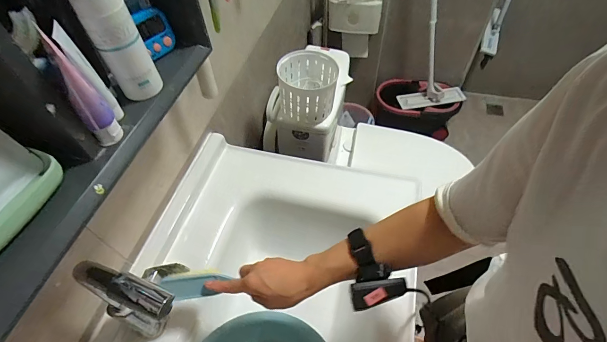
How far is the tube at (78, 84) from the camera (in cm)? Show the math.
Edges: (34, 25), (122, 138)
Real size ≈ 14.2 cm
Size in pixels = √((122 - 34)² + (138 - 25)²) = 143 px
Focal length ≈ 330 px
Distance from the camera = focal length × real size / size in pixels = 330 × 14.2 / 143 = 32.8 cm
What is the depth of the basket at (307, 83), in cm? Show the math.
Edges: (307, 50), (307, 124)
Real size ≈ 20.0 cm
Size in pixels = 124 - 50 = 74 px
Distance from the camera = focal length × real size / size in pixels = 330 × 20.0 / 74 = 89.2 cm
